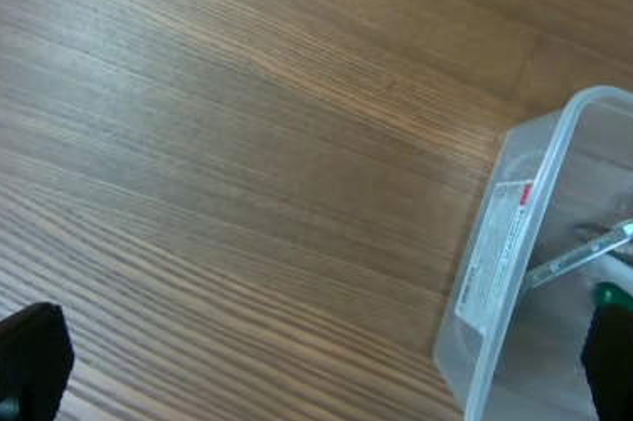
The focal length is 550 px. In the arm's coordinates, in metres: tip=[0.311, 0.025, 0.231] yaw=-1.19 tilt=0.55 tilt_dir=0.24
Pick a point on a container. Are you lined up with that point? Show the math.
Container: pixel (598, 159)
Going straight down, the gripper lands at: (296, 226)
Error right in the picture: about 0.198 m
Error up in the picture: about 0.045 m
Picture right, in the arm's axes = (cos(yaw), sin(yaw)) = (cos(-1.19), sin(-1.19)) = (0.372, -0.928)
Picture up, in the arm's axes = (-sin(yaw), cos(yaw)) = (0.928, 0.372)
Move = error right * picture right + error up * picture up = 0.198 * (0.372, -0.928) + 0.045 * (0.928, 0.372) = (0.115, -0.167) m
New position = tip + move = (0.311, 0.025) + (0.115, -0.167) = (0.426, -0.142) m
Distance to move = sqrt(0.115^2 + (-0.167)^2) = 0.203 m
Lined up (within 0.02 m)? 0.203 >= 0.02, so no
